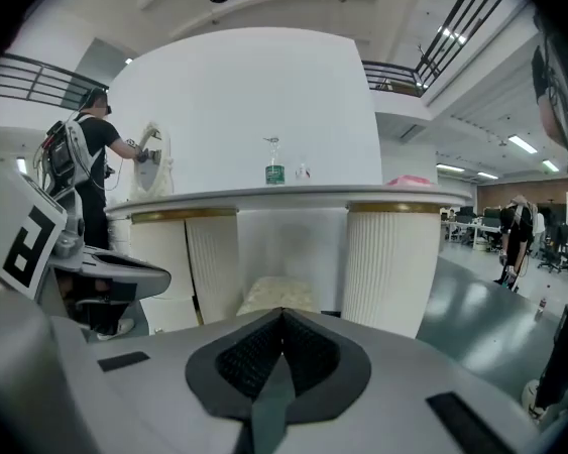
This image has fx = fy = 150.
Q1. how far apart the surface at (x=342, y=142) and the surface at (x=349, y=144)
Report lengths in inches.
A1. 1.6 inches

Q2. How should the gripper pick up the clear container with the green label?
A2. Grip around the body, keep upright

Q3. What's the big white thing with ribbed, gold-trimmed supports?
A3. It's a table, looks like a vanity or dressing table.

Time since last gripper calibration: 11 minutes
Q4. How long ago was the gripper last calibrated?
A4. 11 minutes ago

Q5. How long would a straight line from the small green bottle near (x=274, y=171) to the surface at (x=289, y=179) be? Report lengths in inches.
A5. 3.0 inches

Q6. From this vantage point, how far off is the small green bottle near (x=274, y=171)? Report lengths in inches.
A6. 26.2 inches

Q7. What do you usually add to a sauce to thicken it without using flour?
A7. A cornstarch slurry

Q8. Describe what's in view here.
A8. A low view of white furniture with a few small items on top, in a bright open office, with a person wearing a backpack-like rig on the left and another person standing on the right.

